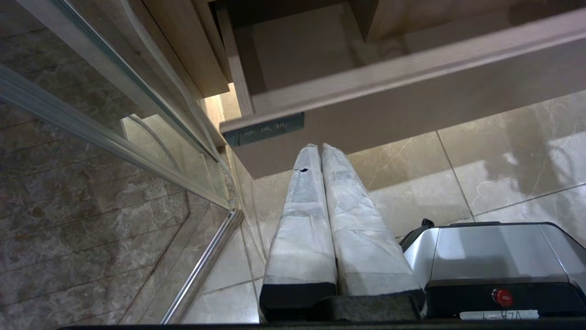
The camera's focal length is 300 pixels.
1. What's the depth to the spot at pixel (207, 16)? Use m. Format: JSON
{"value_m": 0.420}
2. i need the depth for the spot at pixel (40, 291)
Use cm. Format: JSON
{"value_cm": 66.7}
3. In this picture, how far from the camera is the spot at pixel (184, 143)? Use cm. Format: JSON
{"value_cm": 49.8}
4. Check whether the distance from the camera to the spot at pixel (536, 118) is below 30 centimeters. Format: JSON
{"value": false}
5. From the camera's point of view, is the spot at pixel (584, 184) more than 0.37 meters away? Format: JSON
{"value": true}
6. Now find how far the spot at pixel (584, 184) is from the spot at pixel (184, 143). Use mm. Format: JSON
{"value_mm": 997}
